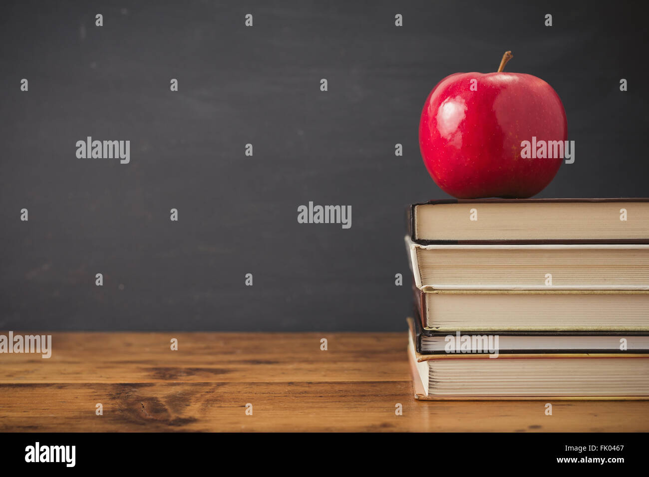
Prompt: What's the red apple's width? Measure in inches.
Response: 3.1 inches.

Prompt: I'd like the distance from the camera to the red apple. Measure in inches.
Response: 14.9 inches.

